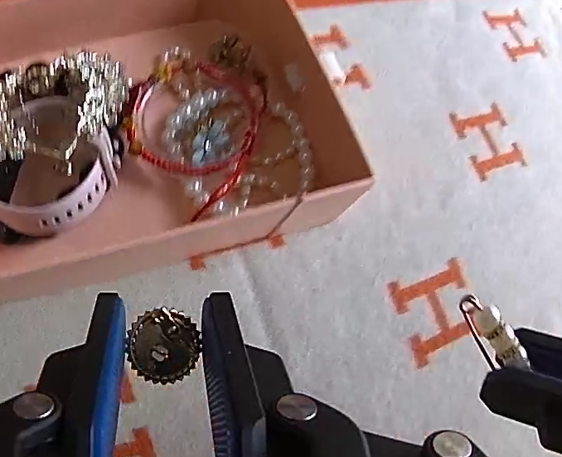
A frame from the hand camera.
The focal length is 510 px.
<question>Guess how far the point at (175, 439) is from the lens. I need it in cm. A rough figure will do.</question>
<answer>20 cm</answer>
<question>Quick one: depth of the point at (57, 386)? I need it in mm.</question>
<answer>86 mm</answer>
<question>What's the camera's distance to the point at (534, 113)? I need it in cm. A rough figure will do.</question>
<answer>31 cm</answer>
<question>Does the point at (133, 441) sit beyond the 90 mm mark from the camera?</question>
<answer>Yes</answer>
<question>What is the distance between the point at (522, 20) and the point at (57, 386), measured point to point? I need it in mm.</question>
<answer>397 mm</answer>
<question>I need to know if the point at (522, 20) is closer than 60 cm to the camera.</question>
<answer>Yes</answer>
